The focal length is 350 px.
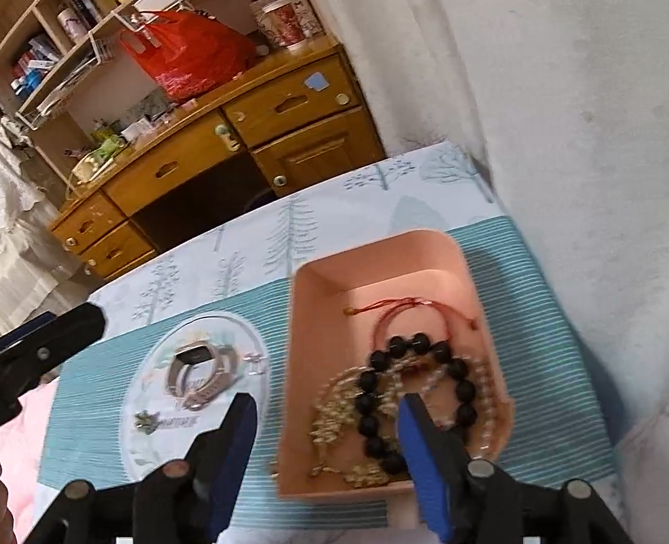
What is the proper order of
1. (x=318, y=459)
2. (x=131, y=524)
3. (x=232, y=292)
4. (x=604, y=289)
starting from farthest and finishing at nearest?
(x=232, y=292)
(x=318, y=459)
(x=604, y=289)
(x=131, y=524)

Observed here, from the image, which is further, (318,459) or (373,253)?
(373,253)

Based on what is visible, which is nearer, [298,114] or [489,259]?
[489,259]

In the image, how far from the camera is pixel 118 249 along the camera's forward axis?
1.127 metres

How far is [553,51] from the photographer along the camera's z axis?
0.105m

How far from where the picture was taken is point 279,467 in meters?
0.174

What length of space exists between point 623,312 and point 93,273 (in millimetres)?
1610

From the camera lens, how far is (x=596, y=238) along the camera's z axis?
15.3 centimetres

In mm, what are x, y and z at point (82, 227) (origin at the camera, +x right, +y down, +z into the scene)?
(-907, -186, 1024)

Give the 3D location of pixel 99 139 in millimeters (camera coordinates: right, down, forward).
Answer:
(-1025, -619, 1213)

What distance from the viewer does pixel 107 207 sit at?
99.3 cm

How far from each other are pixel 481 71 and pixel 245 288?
30.1 centimetres

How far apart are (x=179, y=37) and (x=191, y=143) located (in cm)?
34.1

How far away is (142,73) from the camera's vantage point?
3.735 ft

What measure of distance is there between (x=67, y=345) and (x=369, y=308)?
21.8 cm

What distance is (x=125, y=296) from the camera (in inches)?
18.84

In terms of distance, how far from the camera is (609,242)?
0.147 metres

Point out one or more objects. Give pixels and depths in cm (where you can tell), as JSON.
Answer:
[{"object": "black bead bracelet", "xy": [367, 403]}, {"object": "pink tray", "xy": [321, 304], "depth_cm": 28.5}]
